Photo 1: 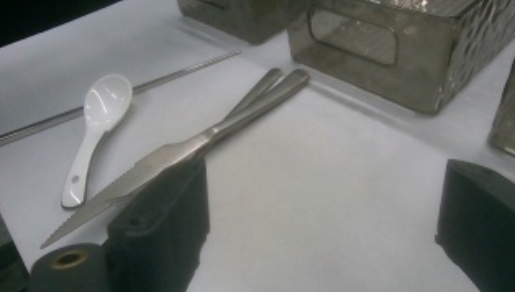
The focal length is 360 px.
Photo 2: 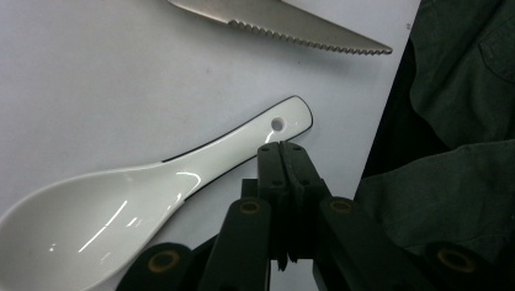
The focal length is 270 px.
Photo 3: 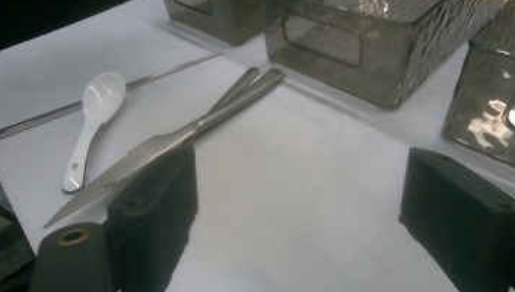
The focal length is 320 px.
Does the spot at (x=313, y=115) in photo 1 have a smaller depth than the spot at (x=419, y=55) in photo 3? No
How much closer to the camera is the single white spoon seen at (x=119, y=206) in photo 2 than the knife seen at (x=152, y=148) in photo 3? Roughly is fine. 14 cm
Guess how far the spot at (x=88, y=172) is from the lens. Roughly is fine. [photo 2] ~12 cm
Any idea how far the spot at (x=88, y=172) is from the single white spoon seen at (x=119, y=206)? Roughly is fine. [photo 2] ~2 cm
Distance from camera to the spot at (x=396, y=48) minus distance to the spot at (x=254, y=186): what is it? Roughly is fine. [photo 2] ~5 cm
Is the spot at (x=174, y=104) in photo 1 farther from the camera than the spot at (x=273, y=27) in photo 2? Yes
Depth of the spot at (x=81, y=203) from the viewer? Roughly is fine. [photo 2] ~11 cm
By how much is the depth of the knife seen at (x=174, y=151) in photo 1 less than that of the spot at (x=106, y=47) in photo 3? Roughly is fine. 16 cm
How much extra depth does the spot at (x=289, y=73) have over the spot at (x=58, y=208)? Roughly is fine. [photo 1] ~7 cm
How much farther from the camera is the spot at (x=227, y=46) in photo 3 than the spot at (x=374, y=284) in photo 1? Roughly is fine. 20 cm
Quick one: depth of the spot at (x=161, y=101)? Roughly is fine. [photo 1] ~33 cm
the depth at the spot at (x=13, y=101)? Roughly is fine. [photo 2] ~11 cm
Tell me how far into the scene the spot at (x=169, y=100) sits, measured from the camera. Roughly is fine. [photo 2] ~12 cm
